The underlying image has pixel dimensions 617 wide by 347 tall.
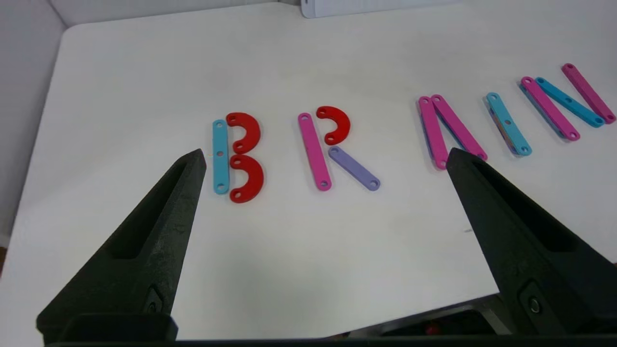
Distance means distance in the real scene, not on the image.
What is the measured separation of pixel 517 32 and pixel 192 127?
0.60 m

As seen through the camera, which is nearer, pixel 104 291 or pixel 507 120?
pixel 104 291

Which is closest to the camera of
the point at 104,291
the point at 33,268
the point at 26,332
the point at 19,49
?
the point at 104,291

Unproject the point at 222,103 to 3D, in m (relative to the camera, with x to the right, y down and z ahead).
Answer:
(-0.128, -0.104, 0.481)

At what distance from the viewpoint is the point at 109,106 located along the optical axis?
1.580 feet

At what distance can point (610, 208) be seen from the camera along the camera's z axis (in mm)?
395

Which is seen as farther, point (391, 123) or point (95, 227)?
point (391, 123)

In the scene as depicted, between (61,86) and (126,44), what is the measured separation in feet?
0.42

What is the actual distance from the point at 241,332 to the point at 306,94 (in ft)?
1.12

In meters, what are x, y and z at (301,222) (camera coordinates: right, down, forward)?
(-0.005, 0.064, 0.387)

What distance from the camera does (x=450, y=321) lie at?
34.0 cm

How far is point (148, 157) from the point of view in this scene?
0.43 meters

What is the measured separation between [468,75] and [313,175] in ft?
1.05

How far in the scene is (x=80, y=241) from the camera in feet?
1.23

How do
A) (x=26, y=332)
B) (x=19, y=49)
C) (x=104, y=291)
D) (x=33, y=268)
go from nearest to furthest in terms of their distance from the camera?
(x=104, y=291), (x=26, y=332), (x=33, y=268), (x=19, y=49)

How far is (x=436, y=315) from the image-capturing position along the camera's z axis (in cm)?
34.0

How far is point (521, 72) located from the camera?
515mm

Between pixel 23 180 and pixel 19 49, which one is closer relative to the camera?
pixel 23 180

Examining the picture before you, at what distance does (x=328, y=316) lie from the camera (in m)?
0.34

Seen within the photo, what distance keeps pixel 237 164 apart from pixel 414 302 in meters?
0.27

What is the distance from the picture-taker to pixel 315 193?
0.41m

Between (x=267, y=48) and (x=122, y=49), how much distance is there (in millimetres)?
258

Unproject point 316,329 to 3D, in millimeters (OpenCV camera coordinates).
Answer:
(12, 169, 330)
